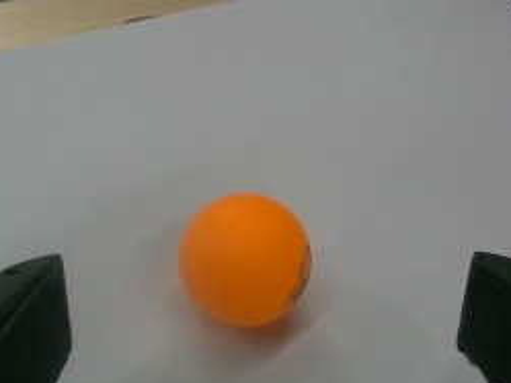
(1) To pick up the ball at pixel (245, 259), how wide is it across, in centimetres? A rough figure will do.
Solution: Close to 4cm.
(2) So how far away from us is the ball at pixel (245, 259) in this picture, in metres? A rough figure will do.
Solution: Maybe 0.12m.
